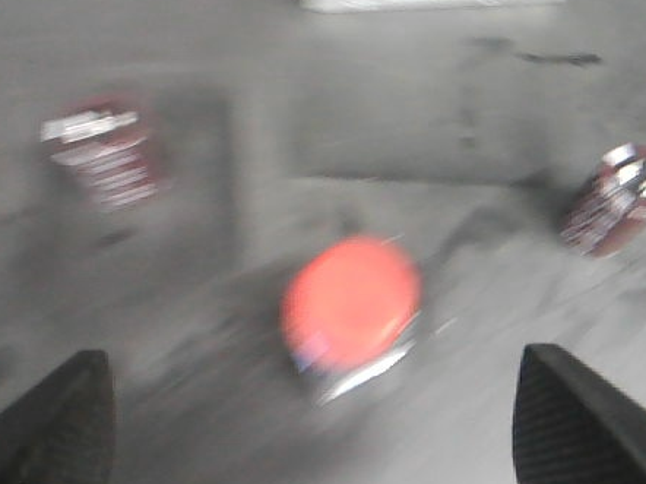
### What distance separates the spot at pixel (317, 18) from the spot at pixel (253, 228) (cm)? Round it.
approximately 12 centimetres

### Is the spot at pixel (317, 18) nearer the camera than the spot at pixel (285, 483), or is it the reverse?
the spot at pixel (285, 483)

### Which one is more in the foreground, the spot at pixel (211, 41) or the spot at pixel (225, 470)?
the spot at pixel (225, 470)

### Estimate how far the spot at pixel (528, 122) lies from the spot at pixel (285, 483) in the physical scene. Report lengths in cm. Round it.
approximately 20 centimetres

### How far off is the spot at pixel (253, 228) from whoever took this picture (cm)? Round it.
approximately 33 centimetres

### Next: the spot at pixel (528, 122) or the spot at pixel (317, 268), which is closer to the camera?
the spot at pixel (317, 268)

